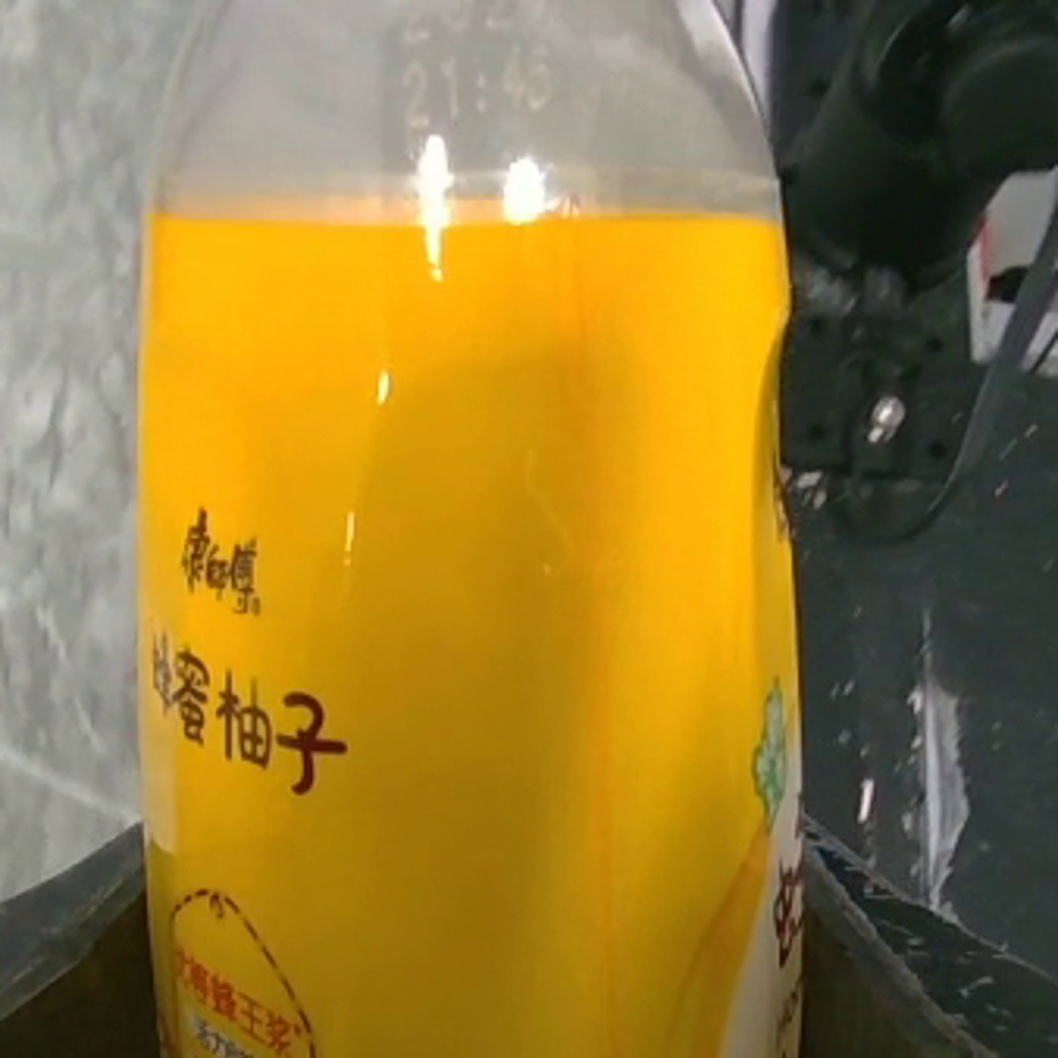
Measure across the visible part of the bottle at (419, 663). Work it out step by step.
Physical span ~ 4.8 cm
Opposite edges: (145, 663), (793, 663)
Span in the image = 793 - 145 = 648 px
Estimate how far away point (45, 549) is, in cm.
34.8
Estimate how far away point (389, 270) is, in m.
0.071
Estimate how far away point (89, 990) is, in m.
0.090
